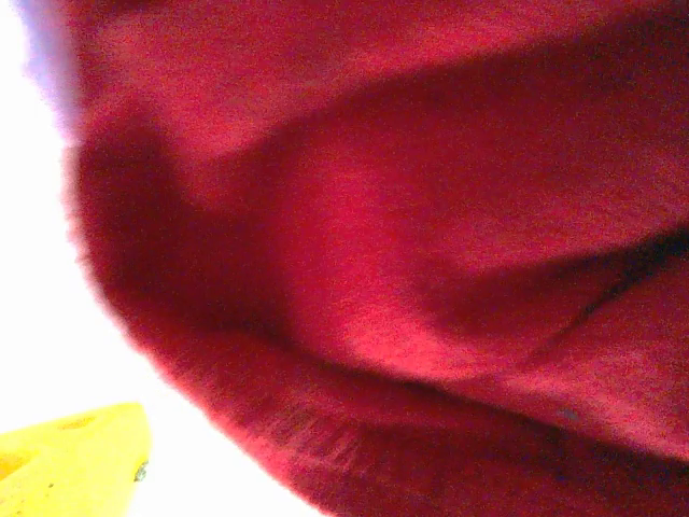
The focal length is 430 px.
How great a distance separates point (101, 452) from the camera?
78 millimetres

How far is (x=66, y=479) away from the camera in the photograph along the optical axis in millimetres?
69

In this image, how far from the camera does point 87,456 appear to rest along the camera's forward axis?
0.074 m

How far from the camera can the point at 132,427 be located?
90 millimetres

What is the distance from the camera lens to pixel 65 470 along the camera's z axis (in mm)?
68
